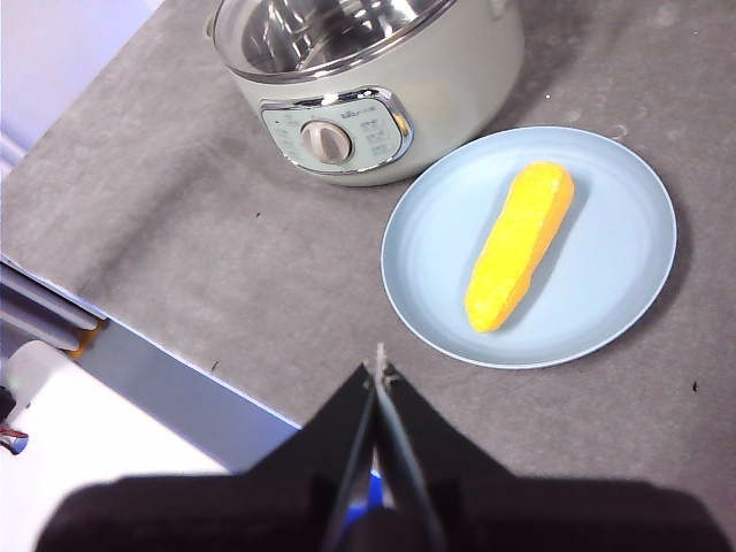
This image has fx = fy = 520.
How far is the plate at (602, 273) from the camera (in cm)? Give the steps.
True size ≈ 19.9 cm
Edges: (382, 247), (674, 247)
Apparent size = 674 - 382 = 292 px
Distance from the camera = focal length * true size / apparent size = 520 * 19.9 / 292 = 35.4 cm
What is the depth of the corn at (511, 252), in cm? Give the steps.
True size ≈ 13.1 cm
Edges: (474, 328), (556, 163)
Apparent size = sqrt((556 - 474)^2 + (328 - 163)^2) = 184 px
Distance from the camera = focal length * true size / apparent size = 520 * 13.1 / 184 = 37.0 cm
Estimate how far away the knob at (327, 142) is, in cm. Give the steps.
True size ≈ 3.9 cm
Edges: (307, 123), (345, 158)
Apparent size = sqrt((345 - 307)^2 + (158 - 123)^2) = 52 px
Distance from the camera = focal length * true size / apparent size = 520 * 3.9 / 52 = 39.0 cm
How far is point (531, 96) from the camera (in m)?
0.462
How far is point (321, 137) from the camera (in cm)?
39.5
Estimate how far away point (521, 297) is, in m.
0.362
